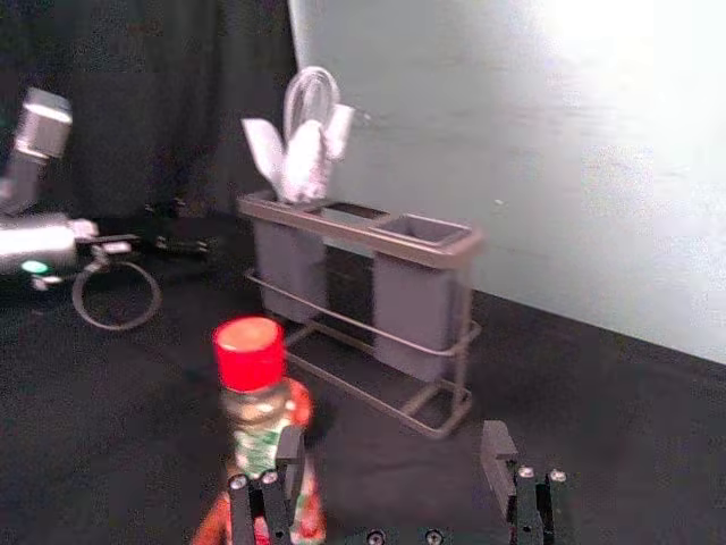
Checking: how far is the spot at pixel x=547, y=293 from my camera right now?
The range from the camera to the spot at pixel x=547, y=293 is 86.6 cm.

Checking: how far is the spot at pixel x=82, y=432 from my camera right now?
The range from the camera to the spot at pixel x=82, y=432 is 38.0 cm.

Checking: how far is the spot at pixel x=263, y=206 from my camera right now?
The range from the camera to the spot at pixel x=263, y=206 is 40.5 cm.

Checking: how far is the spot at pixel x=432, y=250 from my camera right now?
The range from the camera to the spot at pixel x=432, y=250 is 30.0 cm.

Checking: how far is the spot at pixel x=271, y=223 from my camera right now?
The range from the camera to the spot at pixel x=271, y=223 is 41.7 cm.

